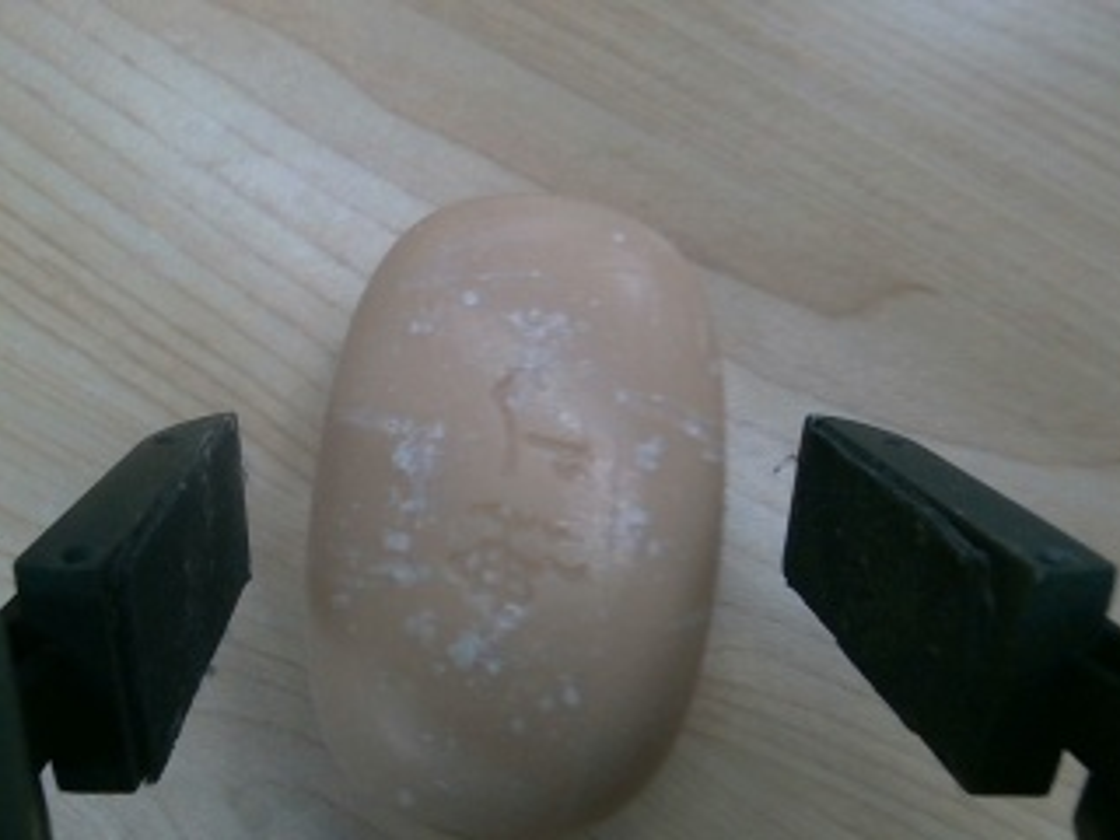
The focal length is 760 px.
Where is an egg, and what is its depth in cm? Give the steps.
Pixel: (516, 481)
Edges: (312, 501), (717, 532)
Apparent span = sqrt((717 - 312)**2 + (532 - 501)**2) = 406 px
Actual span ~ 5.5 cm
Depth = focal length * actual span / apparent span = 760 * 5.5 / 406 = 10.3 cm
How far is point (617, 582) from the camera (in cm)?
9.7
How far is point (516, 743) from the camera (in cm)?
9.5
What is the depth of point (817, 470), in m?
0.089
